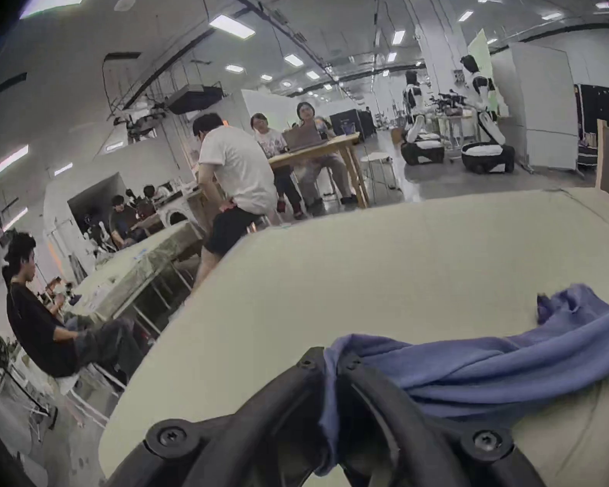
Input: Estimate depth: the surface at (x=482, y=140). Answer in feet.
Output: 7.1 ft.
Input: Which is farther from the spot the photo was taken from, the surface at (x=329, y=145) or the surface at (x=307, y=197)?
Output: The surface at (x=307, y=197).
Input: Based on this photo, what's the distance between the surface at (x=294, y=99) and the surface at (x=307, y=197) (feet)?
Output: 20.6 ft.
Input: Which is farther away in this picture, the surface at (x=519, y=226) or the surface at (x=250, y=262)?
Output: The surface at (x=250, y=262).
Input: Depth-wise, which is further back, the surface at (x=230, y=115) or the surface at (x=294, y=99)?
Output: The surface at (x=294, y=99).
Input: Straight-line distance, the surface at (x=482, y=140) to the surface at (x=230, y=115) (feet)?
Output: 21.4 ft.
